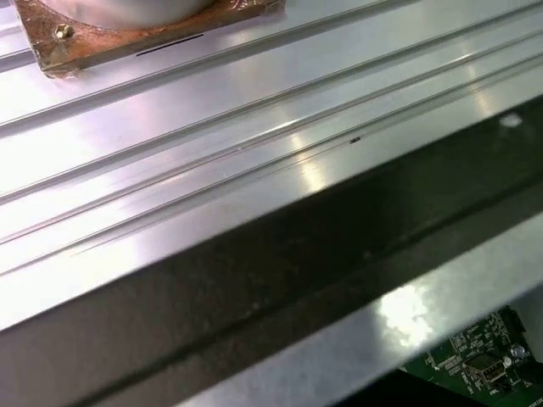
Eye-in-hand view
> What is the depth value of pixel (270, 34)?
22 cm.
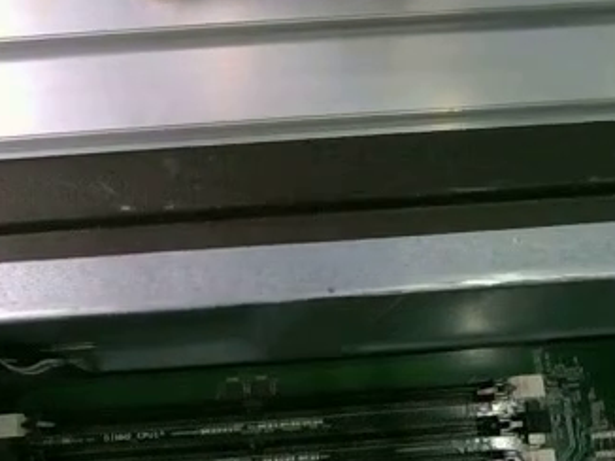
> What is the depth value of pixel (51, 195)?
8 cm.
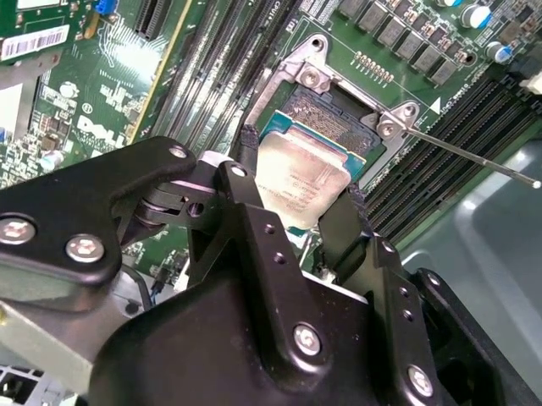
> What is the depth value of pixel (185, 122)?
17 cm.
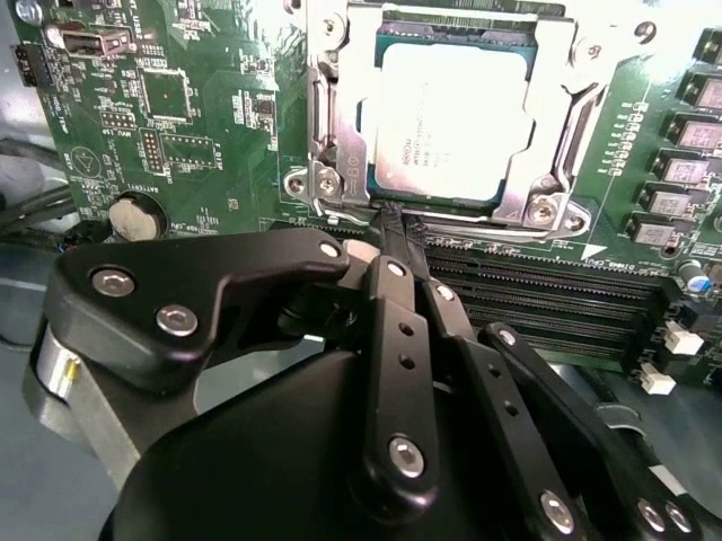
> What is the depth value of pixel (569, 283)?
16 cm.
